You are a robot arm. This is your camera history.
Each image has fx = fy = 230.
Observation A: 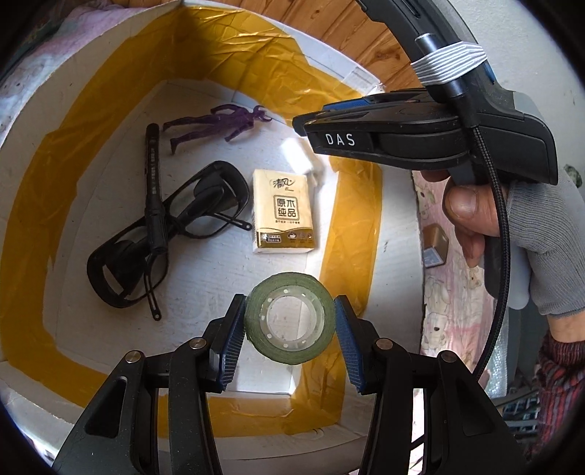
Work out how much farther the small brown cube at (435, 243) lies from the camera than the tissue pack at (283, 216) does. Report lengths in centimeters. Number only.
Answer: 8.9
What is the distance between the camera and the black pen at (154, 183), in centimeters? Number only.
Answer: 14.2
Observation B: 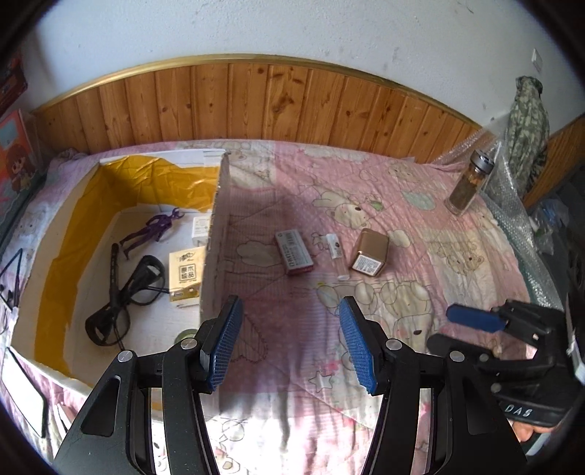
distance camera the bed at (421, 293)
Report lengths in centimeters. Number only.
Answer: 31.5
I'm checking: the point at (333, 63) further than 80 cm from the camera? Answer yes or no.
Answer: No
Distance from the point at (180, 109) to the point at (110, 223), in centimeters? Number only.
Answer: 32.8
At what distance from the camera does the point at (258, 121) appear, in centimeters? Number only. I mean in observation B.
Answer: 50.5
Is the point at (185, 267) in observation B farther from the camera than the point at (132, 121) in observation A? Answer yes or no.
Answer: Yes
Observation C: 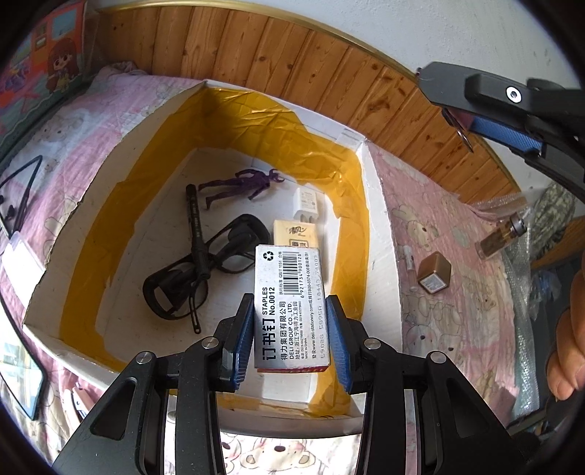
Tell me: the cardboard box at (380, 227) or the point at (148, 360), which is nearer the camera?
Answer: point at (148, 360)
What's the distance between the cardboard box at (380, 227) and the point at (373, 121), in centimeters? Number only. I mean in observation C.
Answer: 44.1
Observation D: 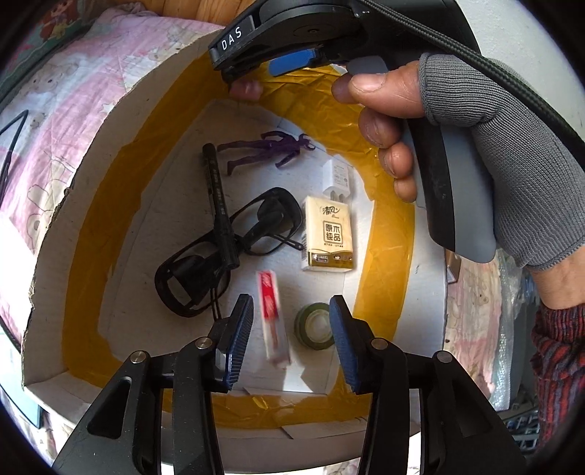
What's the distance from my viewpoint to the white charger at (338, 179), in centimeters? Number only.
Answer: 25.6
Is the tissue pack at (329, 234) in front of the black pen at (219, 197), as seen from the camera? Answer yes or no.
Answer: No
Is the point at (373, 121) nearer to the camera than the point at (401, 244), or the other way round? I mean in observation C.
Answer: point at (401, 244)
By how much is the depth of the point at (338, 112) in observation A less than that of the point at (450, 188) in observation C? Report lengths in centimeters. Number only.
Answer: 50.4
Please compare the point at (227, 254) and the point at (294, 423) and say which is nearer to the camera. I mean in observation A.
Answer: point at (294, 423)
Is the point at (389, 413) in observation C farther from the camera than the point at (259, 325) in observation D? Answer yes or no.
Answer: No
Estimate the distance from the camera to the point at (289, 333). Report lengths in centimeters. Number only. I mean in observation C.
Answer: 10.4
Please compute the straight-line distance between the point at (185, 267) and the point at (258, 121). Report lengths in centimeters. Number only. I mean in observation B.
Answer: 41.6
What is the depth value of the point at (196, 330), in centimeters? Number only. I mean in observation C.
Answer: 19.2
